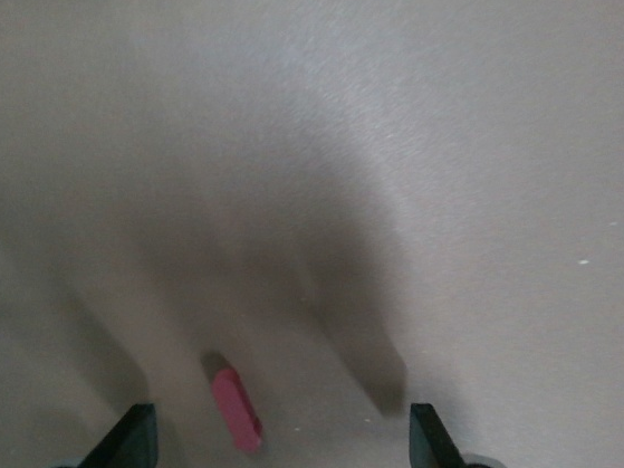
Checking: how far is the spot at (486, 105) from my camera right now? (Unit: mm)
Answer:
135 millimeters.
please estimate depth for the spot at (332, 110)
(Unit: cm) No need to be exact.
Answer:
13 centimeters.
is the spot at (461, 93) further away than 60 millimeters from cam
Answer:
Yes.
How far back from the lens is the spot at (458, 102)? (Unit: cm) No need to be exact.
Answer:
13 centimeters.
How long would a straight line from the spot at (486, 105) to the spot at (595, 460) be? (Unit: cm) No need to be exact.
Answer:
14 centimeters.
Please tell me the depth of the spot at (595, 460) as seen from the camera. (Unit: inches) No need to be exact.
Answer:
6 inches.
